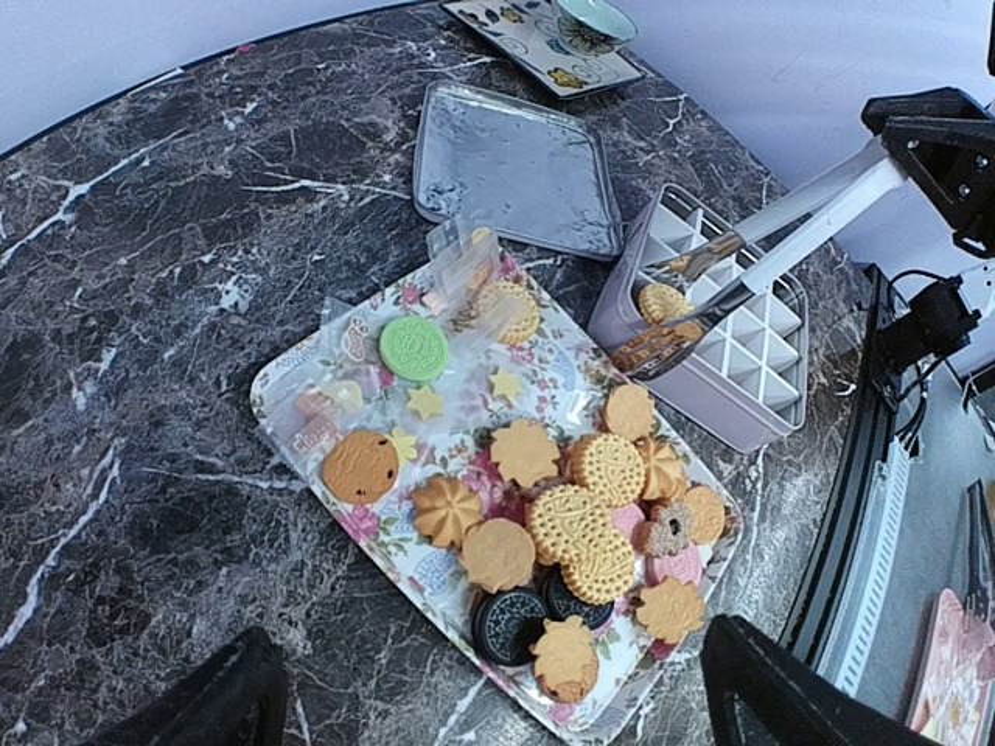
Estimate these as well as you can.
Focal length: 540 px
Operator: the brown flower cookie at pixel x=361, y=467, width
Robot: About 1.7 in.
Operator: which one closer to camera, the small orange-brown cookie at pixel x=565, y=667 or the pink round cookie at pixel x=681, y=566?
Robot: Should be the small orange-brown cookie.
Operator: What's the range from the camera to the green round cookie at pixel x=412, y=342?
Robot: Its depth is about 13.0 in.
Operator: Judging by the image, how wide do you think the green round cookie at pixel x=412, y=342 is?
Robot: That'd be about 1.7 in.
Operator: What distance is the brown flower cookie at pixel x=361, y=467 from the camera at?
Robot: Estimated at 11.2 in.
